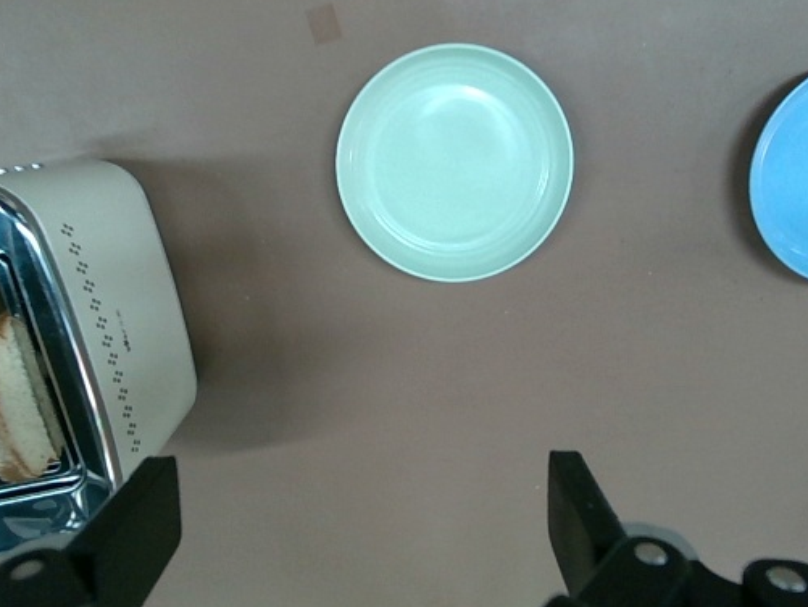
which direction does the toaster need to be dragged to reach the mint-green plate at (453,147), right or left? right
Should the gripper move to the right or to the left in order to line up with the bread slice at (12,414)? left
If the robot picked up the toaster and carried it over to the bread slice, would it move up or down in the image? down
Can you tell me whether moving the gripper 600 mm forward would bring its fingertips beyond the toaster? Yes
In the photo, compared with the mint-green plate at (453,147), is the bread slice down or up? down
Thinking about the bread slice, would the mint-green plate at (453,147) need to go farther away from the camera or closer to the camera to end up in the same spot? closer
